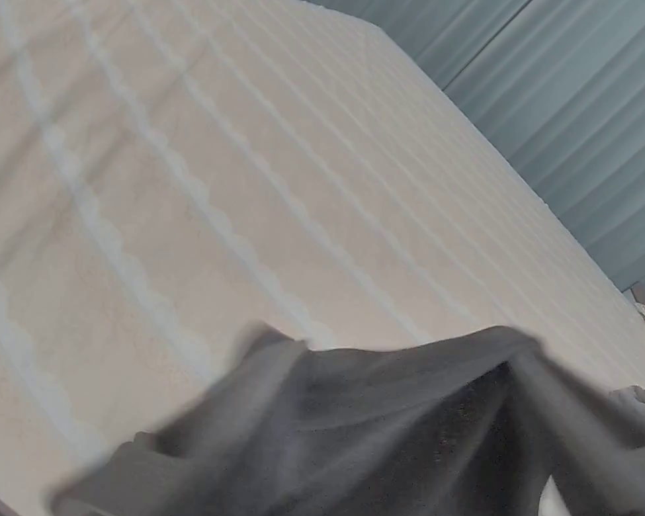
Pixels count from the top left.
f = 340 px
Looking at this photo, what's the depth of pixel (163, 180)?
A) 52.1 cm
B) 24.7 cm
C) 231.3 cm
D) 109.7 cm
B) 24.7 cm
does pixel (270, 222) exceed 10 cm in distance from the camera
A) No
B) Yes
B) Yes
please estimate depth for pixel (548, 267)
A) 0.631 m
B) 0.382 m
A) 0.631 m
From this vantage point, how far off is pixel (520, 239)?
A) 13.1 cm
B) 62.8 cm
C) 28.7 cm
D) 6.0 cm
B) 62.8 cm
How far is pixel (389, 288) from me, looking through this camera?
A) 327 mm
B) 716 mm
A) 327 mm
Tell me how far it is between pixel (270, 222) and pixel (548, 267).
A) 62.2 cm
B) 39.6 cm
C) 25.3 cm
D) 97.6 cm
A) 62.2 cm
